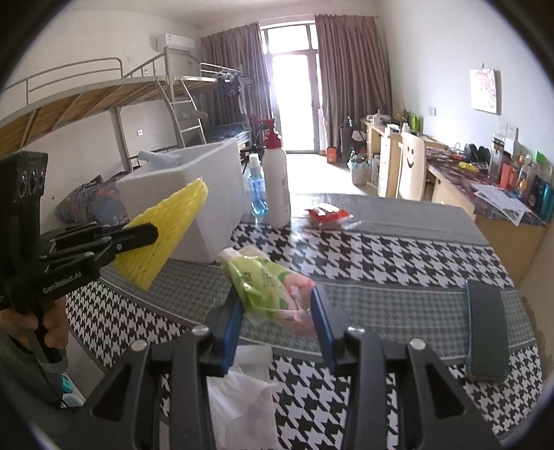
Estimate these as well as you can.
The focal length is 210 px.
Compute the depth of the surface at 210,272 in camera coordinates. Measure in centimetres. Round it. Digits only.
31
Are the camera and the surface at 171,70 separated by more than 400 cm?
nope
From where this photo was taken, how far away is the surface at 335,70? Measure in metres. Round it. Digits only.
2.57
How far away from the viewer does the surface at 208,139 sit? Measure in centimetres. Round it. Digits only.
299
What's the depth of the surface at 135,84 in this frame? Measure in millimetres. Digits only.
1152
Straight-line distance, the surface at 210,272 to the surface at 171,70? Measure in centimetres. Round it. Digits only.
375
